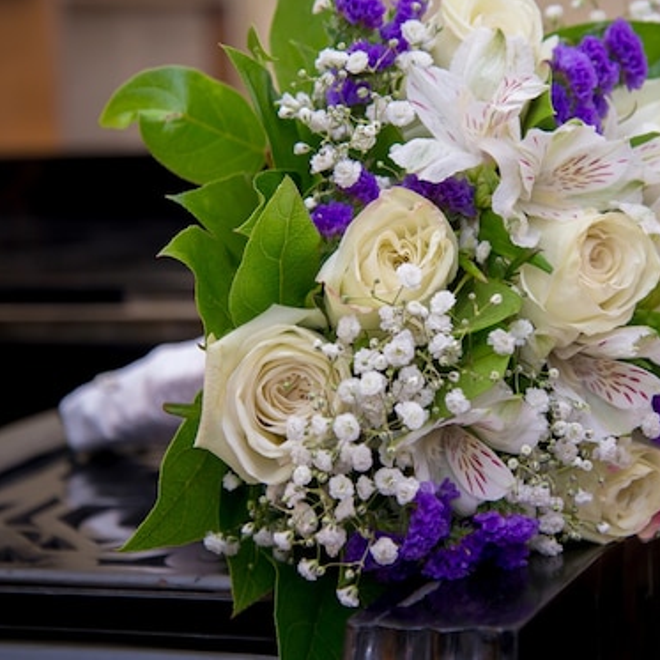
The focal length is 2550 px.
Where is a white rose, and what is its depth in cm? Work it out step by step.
Pixel: (262, 391)
Edge pixels: (232, 469), (296, 308)
Size in the image = √((296 − 232)² + (469 − 308)²) = 173 px
Real size ≈ 6.1 cm
Distance from the camera = focal length × real size / size in the image = 2550 × 6.1 / 173 = 89.9 cm
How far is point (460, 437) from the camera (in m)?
0.92
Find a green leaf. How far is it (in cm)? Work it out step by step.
Pixel: (190, 122)
Edge pixels: (115, 91), (262, 156)
Size in the image = √((262 − 115)² + (156 − 91)²) = 161 px
Real size ≈ 6.2 cm
Distance from the camera = focal length × real size / size in the image = 2550 × 6.2 / 161 = 98.2 cm
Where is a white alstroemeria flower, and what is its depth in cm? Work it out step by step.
Pixel: (466, 108)
Edge pixels: (411, 172), (517, 52)
Size in the image = √((517 − 411)² + (172 − 52)²) = 160 px
Real size ≈ 5.8 cm
Distance from the camera = focal length × real size / size in the image = 2550 × 5.8 / 160 = 92.4 cm
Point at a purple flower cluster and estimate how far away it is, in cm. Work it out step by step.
Pixel: (448, 542)
Edge pixels: (344, 551), (537, 531)
Size in the image = √((537 − 344)² + (551 − 531)²) = 194 px
Real size ≈ 6.8 cm
Distance from the camera = focal length × real size / size in the image = 2550 × 6.8 / 194 = 89.4 cm
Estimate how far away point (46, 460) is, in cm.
120.6
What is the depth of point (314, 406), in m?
0.89
